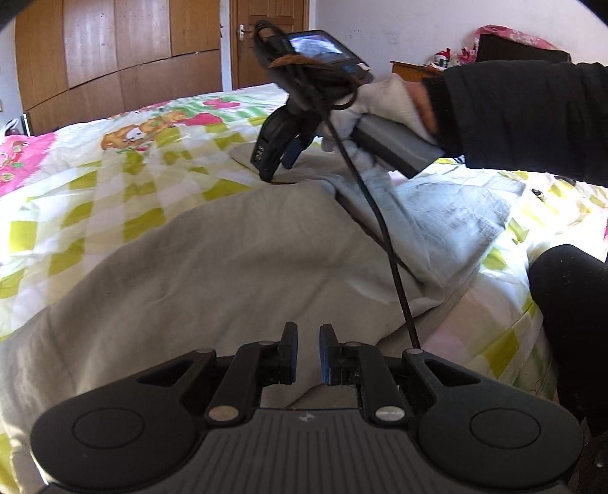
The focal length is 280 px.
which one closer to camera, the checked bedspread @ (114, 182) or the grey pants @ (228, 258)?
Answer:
The grey pants.
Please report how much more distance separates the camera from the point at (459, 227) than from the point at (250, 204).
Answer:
0.063 meters.
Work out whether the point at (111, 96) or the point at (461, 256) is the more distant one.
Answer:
The point at (111, 96).
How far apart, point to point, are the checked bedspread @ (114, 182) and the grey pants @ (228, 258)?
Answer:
0.329 meters.
